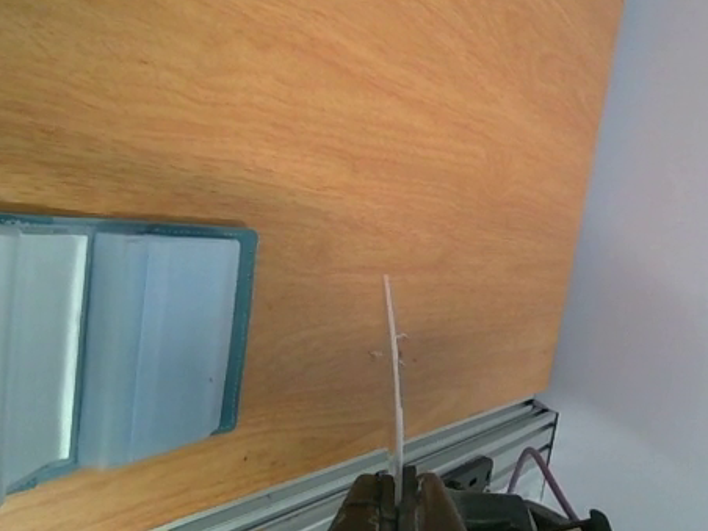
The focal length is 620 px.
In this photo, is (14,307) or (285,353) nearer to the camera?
(14,307)

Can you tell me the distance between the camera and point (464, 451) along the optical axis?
57.2cm

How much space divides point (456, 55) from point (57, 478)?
0.35 m

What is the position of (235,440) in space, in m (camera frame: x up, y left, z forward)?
(-0.094, 0.063, 0.327)

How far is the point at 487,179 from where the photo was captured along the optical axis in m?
0.51

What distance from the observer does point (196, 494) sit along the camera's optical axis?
312 mm

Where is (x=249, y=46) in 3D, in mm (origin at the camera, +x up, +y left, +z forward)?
(101, 48, 291)

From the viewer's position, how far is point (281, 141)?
1.038ft

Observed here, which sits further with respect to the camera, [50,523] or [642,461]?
[642,461]

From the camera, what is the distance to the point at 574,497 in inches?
29.79

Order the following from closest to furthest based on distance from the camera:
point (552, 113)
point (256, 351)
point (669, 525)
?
point (256, 351) → point (552, 113) → point (669, 525)

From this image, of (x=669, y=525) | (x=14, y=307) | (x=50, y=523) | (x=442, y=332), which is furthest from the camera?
(x=669, y=525)

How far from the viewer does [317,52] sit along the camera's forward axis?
1.069 ft

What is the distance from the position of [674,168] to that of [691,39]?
0.15 m

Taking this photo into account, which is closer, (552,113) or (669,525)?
(552,113)

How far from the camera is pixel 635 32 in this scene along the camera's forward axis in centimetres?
72.9

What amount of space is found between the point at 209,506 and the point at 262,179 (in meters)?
0.17

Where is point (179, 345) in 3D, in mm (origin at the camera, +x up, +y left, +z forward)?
(-36, 77, 275)

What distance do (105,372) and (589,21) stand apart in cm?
58.9

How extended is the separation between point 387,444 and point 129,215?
27.5 cm

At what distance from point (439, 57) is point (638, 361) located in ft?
1.57

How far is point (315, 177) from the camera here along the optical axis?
341 mm

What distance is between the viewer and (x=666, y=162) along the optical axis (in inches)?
27.55
